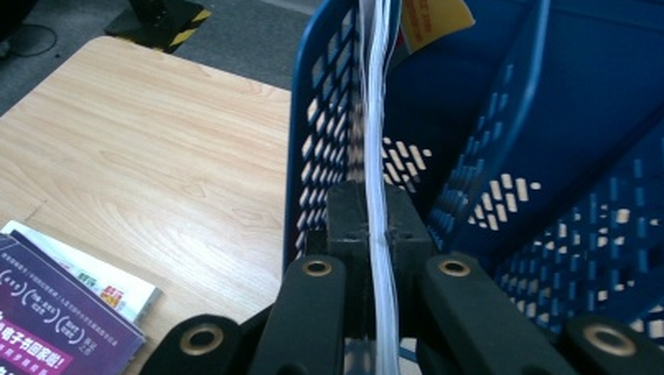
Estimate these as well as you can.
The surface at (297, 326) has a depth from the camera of 6 cm.
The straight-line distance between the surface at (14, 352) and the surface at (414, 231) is 38 cm.
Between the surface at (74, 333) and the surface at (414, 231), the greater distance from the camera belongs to the surface at (74, 333).
